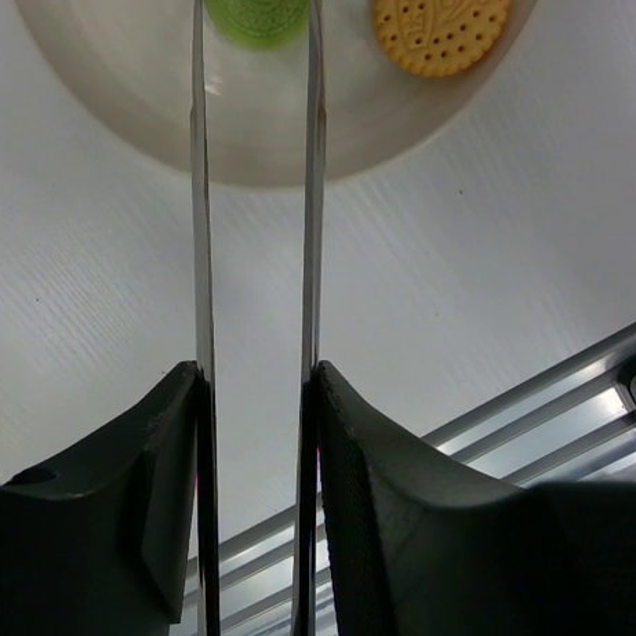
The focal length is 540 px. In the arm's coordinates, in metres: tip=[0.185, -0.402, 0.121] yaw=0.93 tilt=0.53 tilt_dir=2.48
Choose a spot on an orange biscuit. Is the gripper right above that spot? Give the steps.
Orange biscuit: pixel (439, 22)
Spot straight below the gripper: (254, 269)
Error right in the picture ≈ 0.067 m
Error up in the picture ≈ 0.099 m
Picture right, in the arm's axes = (cos(yaw), sin(yaw)) = (cos(0.93), sin(0.93)) = (0.598, 0.802)
Picture up, in the arm's axes = (-sin(yaw), cos(yaw)) = (-0.802, 0.598)
Move = error right × picture right + error up × picture up = 0.067 × (0.598, 0.802) + 0.099 × (-0.802, 0.598) = (-0.039, 0.113) m
New position = tip + move = (0.185, -0.402) + (-0.039, 0.113) = (0.146, -0.289) m
Length of the move = √((-0.039)² + 0.113²) = 0.120 m
Lined up (within 0.02 m)? 0.120 ≥ 0.02, so no
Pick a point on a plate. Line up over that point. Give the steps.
Plate: pixel (113, 32)
Spot straight below the gripper: (254, 269)
Error right in the picture ≈ -0.053 m
Error up in the picture ≈ 0.100 m
Picture right, in the arm's axes = (cos(yaw), sin(yaw)) = (cos(0.93), sin(0.93)) = (0.598, 0.802)
Picture up, in the arm's axes = (-sin(yaw), cos(yaw)) = (-0.802, 0.598)
Move = error right × picture right + error up × picture up = -0.053 × (0.598, 0.802) + 0.100 × (-0.802, 0.598) = (-0.112, 0.017) m
New position = tip + move = (0.185, -0.402) + (-0.112, 0.017) = (0.073, -0.385) m
Length of the move = √((-0.112)² + 0.017²) = 0.113 m
Lined up before the move (within 0.02 m)? 0.113 ≥ 0.02, so no
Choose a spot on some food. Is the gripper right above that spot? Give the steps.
Food: pixel (261, 8)
Spot straight below the gripper: (254, 269)
Error right in the picture ≈ 0.004 m
Error up in the picture ≈ 0.105 m
Picture right, in the arm's axes = (cos(yaw), sin(yaw)) = (cos(0.93), sin(0.93)) = (0.598, 0.802)
Picture up, in the arm's axes = (-sin(yaw), cos(yaw)) = (-0.802, 0.598)
Move = error right × picture right + error up × picture up = 0.004 × (0.598, 0.802) + 0.105 × (-0.802, 0.598) = (-0.082, 0.066) m
New position = tip + move = (0.185, -0.402) + (-0.082, 0.066) = (0.103, -0.336) m
Length of the move = √((-0.082)² + 0.066²) = 0.105 m
Lined up (within 0.02 m)? 0.105 ≥ 0.02, so no
